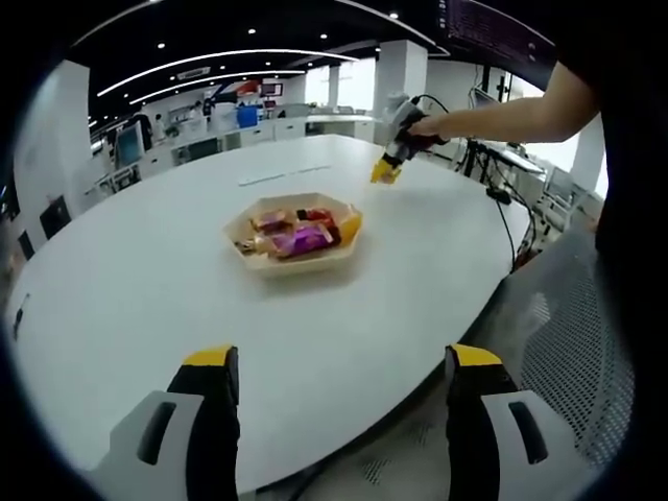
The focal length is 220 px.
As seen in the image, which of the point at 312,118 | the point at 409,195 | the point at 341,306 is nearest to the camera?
the point at 341,306

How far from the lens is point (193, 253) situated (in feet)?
0.967

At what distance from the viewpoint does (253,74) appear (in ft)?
14.397

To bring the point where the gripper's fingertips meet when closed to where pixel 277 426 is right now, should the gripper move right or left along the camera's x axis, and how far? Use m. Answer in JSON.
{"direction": "left", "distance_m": 0.049}

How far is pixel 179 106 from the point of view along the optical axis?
12.867 feet

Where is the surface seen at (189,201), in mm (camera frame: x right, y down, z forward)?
(-384, -129, 451)

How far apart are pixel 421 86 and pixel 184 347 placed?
4.723 metres

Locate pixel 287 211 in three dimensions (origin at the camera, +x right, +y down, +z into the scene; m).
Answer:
(-0.086, -0.067, 0.344)

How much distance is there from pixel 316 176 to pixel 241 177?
221mm

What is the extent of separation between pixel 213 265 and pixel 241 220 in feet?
0.281

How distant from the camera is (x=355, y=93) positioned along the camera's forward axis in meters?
4.379

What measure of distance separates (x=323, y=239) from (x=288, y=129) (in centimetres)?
242.0

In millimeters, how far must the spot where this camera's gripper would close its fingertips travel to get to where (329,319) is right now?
99

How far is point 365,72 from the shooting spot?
3.943 m

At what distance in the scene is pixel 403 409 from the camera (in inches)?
5.81

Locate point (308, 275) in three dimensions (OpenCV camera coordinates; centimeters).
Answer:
(-4.1, 2.7, 27.1)

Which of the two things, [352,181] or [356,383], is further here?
[352,181]

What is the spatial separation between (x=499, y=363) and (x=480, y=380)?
19mm

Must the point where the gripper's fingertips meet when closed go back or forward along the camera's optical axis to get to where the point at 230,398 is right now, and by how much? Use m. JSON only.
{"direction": "back", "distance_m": 0.057}

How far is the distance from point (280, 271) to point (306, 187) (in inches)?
11.90

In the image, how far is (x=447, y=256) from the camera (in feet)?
1.027

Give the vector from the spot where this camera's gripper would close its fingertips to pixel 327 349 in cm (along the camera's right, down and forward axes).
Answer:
(-1.1, 4.0, 6.9)

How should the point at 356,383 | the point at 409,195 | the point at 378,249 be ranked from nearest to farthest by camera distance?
the point at 356,383 → the point at 378,249 → the point at 409,195

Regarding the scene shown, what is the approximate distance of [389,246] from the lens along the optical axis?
0.325m

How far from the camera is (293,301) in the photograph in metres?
0.238

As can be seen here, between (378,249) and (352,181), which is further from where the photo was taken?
(352,181)
